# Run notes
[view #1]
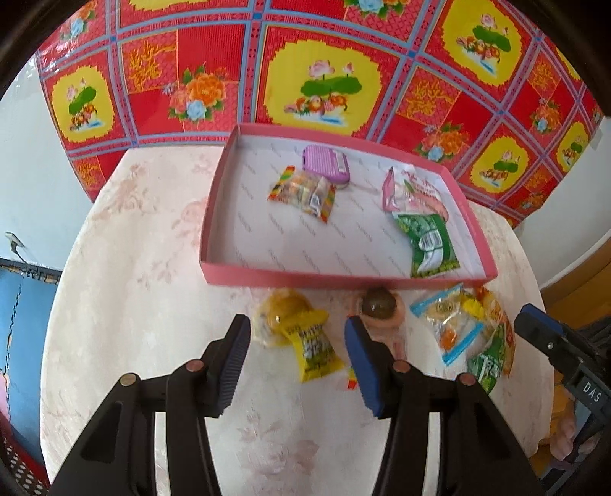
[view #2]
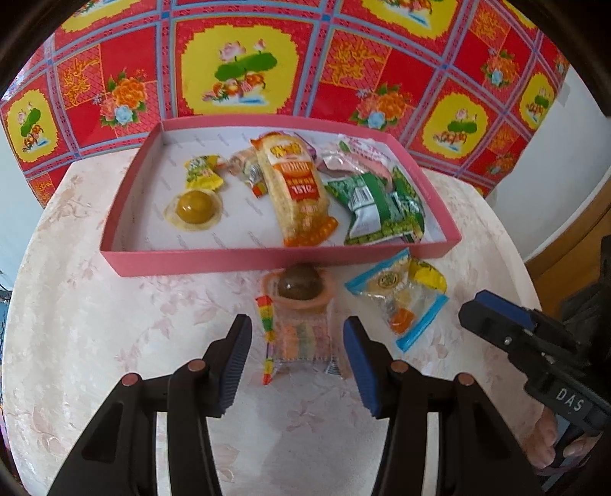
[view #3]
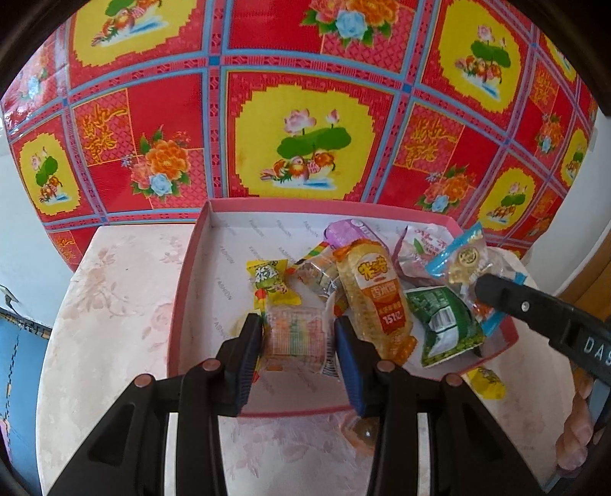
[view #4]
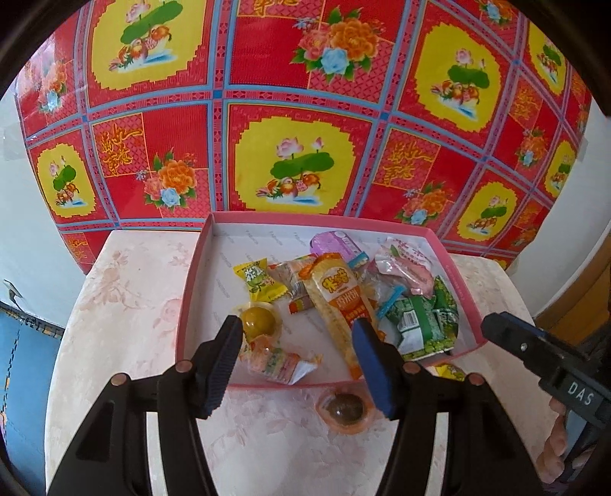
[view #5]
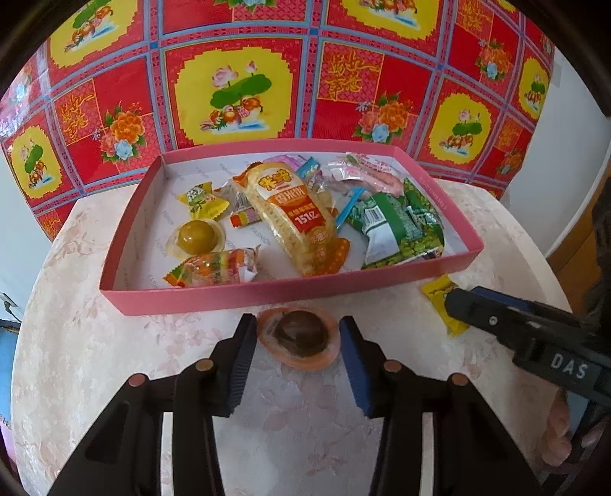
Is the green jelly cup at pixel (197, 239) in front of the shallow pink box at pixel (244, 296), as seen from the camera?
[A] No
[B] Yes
[A]
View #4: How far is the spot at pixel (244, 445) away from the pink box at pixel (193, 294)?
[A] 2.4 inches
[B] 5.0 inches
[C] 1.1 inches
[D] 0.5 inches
[B]
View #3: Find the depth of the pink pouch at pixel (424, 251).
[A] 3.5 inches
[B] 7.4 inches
[B]
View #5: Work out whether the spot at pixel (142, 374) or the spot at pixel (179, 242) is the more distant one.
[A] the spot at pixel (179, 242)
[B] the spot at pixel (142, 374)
[A]
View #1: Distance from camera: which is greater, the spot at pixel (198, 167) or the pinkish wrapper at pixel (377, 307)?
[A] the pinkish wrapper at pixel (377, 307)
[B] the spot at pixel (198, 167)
[B]
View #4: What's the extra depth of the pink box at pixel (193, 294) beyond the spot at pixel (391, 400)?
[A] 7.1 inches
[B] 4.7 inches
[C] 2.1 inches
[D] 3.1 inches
[B]
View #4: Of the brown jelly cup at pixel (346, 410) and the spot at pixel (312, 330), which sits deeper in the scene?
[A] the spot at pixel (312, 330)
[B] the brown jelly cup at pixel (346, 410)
[A]
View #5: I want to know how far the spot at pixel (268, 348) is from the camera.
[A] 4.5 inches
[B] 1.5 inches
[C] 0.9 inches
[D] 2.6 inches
[A]
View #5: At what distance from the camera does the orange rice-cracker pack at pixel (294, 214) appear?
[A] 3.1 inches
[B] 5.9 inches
[B]
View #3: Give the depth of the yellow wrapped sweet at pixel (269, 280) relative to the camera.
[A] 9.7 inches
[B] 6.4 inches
[B]
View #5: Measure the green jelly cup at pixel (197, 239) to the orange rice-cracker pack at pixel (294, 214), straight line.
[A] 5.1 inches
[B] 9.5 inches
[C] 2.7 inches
[C]
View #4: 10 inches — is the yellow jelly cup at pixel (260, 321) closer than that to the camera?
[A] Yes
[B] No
[A]
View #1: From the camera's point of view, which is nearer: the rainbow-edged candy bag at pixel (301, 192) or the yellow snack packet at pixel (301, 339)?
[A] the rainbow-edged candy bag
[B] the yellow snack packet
[B]
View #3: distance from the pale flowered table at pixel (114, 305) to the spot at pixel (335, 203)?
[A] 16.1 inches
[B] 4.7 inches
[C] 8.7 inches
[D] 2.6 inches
[C]
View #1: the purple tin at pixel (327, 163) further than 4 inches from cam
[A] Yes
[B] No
[A]
